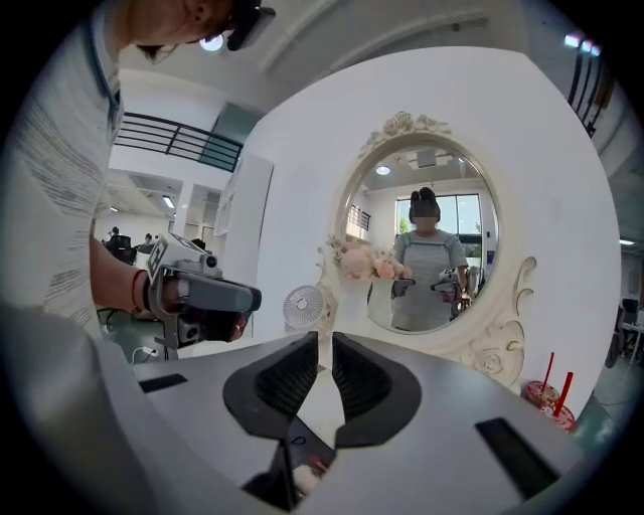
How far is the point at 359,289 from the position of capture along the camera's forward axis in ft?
1.15

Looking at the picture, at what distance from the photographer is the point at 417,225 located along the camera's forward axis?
38.3 centimetres

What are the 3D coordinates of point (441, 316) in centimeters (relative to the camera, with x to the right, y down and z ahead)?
(28.5, 14.0, 30.6)

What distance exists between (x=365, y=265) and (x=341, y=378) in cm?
26.8

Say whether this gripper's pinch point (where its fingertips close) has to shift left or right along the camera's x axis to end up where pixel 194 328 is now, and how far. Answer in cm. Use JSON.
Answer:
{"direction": "left", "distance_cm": 17.7}

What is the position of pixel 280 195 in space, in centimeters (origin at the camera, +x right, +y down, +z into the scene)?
(-30.8, -44.2, 98.3)

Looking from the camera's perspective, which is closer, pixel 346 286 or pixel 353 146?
pixel 346 286

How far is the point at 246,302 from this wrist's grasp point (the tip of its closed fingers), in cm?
8.4

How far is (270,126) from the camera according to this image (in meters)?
1.57

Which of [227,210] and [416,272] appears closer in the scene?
[416,272]

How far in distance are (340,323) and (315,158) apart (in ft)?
2.69

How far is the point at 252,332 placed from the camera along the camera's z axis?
113.4 centimetres

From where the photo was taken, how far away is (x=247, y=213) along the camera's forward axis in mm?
1041

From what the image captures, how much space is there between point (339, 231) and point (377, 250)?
191 mm

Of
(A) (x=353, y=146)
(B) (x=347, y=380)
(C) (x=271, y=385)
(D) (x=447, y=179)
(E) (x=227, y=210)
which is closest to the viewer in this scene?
(C) (x=271, y=385)

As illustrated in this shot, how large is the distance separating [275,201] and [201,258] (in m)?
0.95

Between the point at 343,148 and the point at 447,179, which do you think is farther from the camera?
the point at 343,148

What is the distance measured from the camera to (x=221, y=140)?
2.57 metres

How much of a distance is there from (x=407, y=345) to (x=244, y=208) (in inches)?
47.99

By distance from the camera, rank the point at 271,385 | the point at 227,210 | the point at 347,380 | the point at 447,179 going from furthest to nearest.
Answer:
the point at 227,210 > the point at 447,179 > the point at 347,380 > the point at 271,385

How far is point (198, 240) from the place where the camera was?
7.158 feet

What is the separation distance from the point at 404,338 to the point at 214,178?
150.14 inches

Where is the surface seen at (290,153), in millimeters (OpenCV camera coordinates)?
(-255, -787, 978)

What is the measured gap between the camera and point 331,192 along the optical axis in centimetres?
63.1

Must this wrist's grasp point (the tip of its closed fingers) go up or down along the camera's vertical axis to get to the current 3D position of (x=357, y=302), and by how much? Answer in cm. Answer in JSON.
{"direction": "down", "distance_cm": 5.0}

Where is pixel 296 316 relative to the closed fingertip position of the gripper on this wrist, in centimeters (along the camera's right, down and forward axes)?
(-8.1, 12.5, 34.6)

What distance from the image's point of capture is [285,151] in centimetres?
104.5
